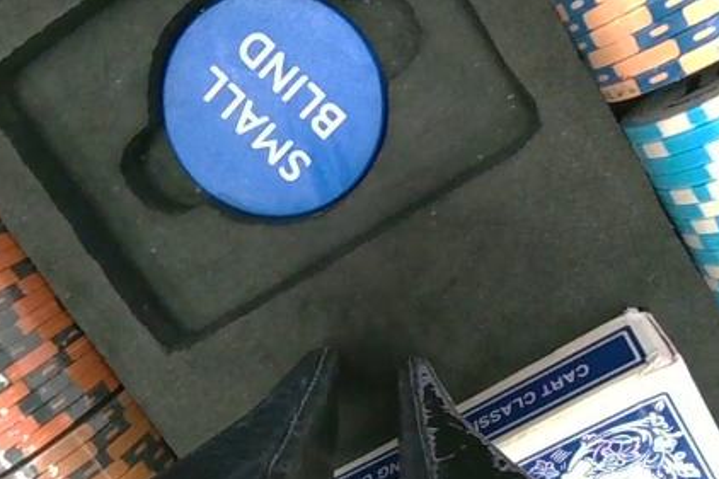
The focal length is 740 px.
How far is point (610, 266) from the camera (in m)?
0.145
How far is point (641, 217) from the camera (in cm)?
14.2
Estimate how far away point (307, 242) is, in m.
0.160
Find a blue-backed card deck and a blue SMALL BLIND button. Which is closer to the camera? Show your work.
Blue-backed card deck: pixel (598, 418), depth ≈ 13.1 cm
Blue SMALL BLIND button: pixel (271, 98), depth ≈ 15.8 cm
Comparison: 13.1 < 15.8
Answer: blue-backed card deck
